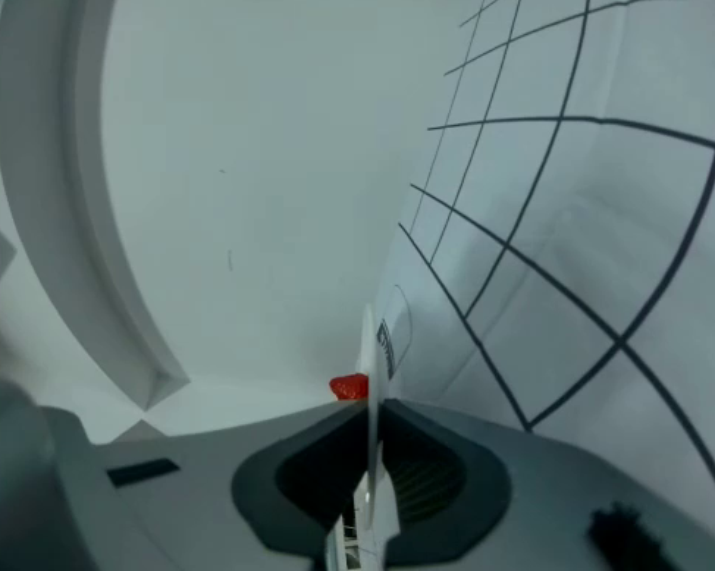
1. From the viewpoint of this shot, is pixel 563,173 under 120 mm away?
yep
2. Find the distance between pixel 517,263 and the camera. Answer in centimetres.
Roughly 8.4 cm.
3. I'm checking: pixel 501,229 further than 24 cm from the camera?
nope
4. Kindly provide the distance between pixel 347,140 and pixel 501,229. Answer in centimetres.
Roughly 29.3 cm in a straight line.
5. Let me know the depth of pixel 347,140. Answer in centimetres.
It's 29.9 cm away.
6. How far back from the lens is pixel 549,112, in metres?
0.061 m from the camera.
